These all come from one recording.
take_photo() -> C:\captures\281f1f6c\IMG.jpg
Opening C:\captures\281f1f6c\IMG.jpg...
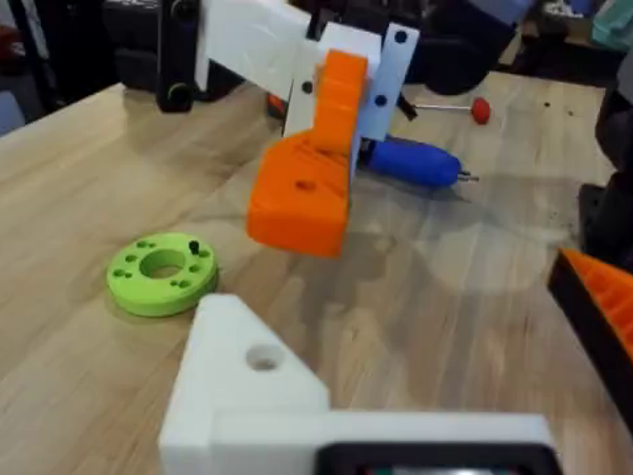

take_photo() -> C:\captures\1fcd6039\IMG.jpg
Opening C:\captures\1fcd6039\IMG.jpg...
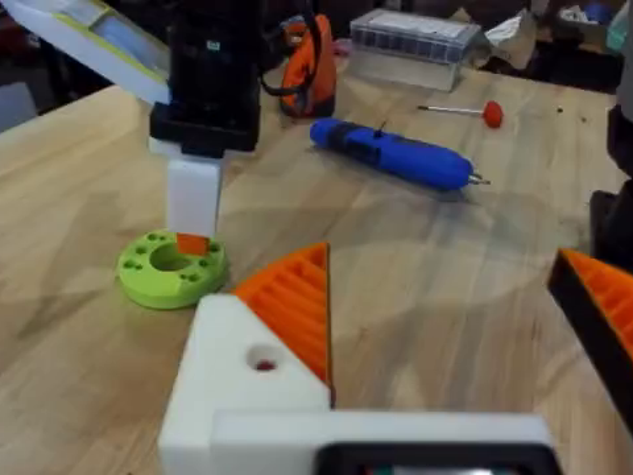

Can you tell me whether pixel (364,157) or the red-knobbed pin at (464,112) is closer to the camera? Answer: Pixel (364,157) is closer.
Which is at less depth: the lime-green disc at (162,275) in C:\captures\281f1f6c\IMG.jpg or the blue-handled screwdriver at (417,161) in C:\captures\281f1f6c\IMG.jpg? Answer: The lime-green disc is nearer.
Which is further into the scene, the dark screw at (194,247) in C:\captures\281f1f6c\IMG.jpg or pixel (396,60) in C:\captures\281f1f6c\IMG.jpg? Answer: The more distant is the dark screw at (194,247) in C:\captures\281f1f6c\IMG.jpg.
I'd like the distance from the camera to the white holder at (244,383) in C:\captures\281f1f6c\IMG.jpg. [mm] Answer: Roughly 114mm from the viewpoint.
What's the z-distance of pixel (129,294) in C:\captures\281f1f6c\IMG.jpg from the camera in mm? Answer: 377mm from the camera.
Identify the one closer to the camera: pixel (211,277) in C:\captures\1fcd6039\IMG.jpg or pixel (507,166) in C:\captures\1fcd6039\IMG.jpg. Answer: The nearer one is pixel (211,277) in C:\captures\1fcd6039\IMG.jpg.
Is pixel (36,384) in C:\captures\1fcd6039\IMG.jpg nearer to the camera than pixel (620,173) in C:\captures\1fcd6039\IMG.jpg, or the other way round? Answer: Pixel (36,384) in C:\captures\1fcd6039\IMG.jpg is closer to the camera.
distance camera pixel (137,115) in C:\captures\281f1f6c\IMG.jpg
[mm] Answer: 689mm.
